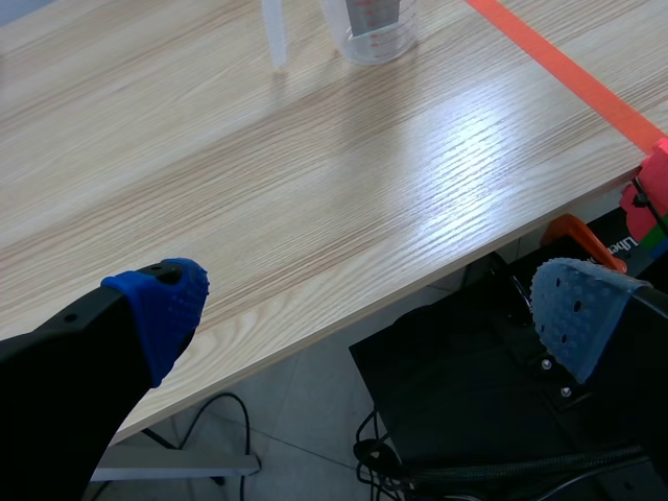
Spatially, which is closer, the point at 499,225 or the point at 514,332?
the point at 499,225

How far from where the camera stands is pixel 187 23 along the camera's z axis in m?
0.455

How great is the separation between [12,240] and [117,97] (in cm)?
17.4

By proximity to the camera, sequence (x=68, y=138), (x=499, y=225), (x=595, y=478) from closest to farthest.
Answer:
(x=499, y=225)
(x=595, y=478)
(x=68, y=138)

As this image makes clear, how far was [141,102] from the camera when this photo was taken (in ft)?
1.341

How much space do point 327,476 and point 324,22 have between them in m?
0.851

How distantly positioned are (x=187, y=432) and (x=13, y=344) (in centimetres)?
107.5

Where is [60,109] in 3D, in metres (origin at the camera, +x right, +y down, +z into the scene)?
(-0.297, -0.161, 0.434)

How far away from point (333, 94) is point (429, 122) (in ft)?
0.299

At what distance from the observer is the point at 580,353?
0.091 meters

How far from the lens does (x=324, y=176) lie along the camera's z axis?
12.50 inches

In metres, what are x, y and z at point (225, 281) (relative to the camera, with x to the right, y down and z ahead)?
(-0.080, 0.016, 0.295)

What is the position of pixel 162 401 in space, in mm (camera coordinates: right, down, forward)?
(-114, 92, 264)

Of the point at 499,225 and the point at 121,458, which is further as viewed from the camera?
the point at 121,458

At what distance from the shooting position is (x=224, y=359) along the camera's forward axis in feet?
0.879

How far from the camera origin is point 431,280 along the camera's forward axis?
274 millimetres

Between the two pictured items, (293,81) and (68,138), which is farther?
(68,138)

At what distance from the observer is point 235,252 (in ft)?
0.999

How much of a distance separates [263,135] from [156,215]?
113 mm

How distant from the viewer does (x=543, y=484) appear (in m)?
0.376

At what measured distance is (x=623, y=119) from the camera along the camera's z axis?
0.928 ft

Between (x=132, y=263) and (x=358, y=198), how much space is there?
0.184m

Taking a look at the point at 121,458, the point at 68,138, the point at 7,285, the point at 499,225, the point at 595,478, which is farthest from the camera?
the point at 121,458
